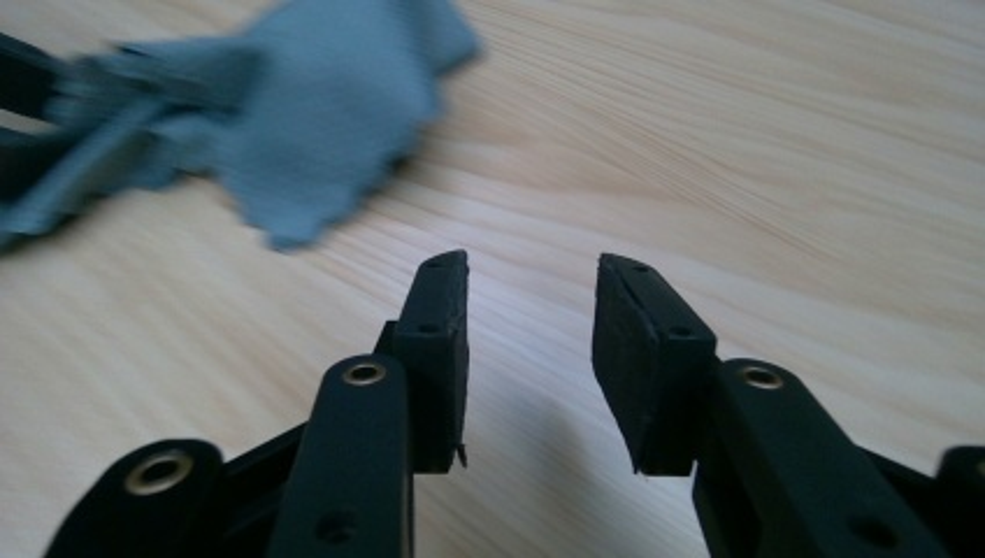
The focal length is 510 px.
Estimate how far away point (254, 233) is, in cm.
15.8
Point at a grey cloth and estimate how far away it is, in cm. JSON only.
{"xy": [284, 108], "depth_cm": 16.0}
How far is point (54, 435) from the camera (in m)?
0.124
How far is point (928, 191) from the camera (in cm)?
16.7
